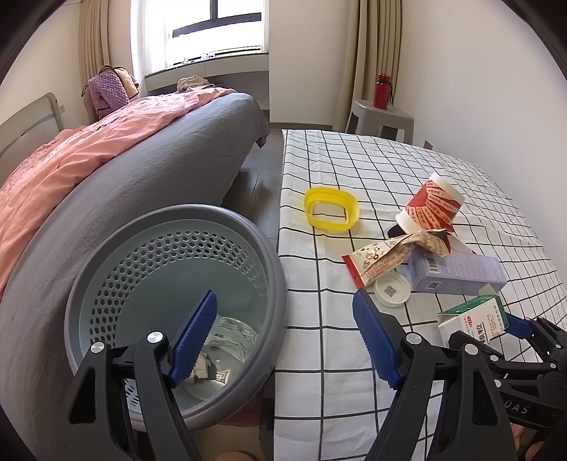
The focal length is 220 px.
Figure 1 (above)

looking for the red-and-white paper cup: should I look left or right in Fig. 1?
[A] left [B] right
B
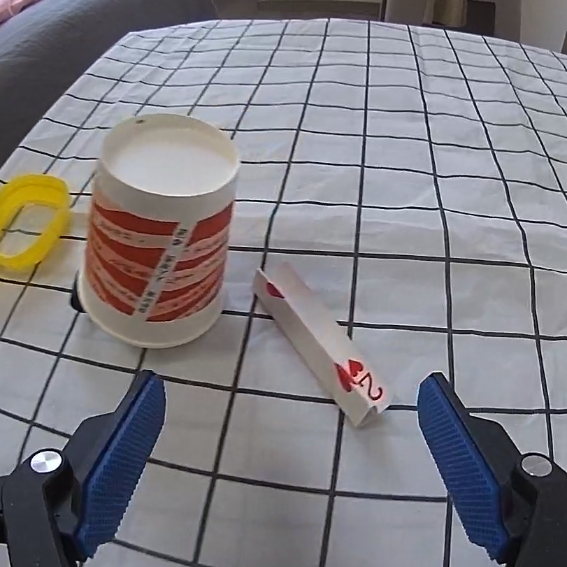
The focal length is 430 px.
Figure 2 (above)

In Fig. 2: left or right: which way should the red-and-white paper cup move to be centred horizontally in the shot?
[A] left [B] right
B
